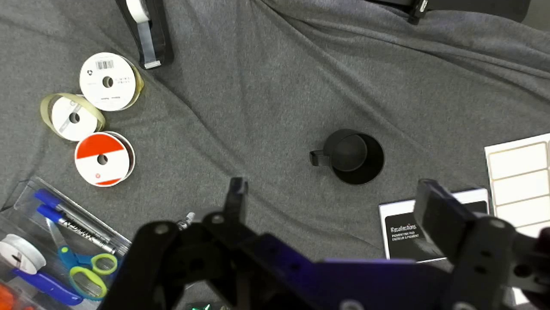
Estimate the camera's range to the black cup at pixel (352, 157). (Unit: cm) 56.8 centimetres or so.
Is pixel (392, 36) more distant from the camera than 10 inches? yes
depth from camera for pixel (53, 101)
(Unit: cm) 56.6 centimetres or so.
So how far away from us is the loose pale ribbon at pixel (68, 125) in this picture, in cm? It's roughly 56.3 centimetres from the lens.
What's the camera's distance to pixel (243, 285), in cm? Somewhere near 9.7 centimetres.
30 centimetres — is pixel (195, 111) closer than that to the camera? no
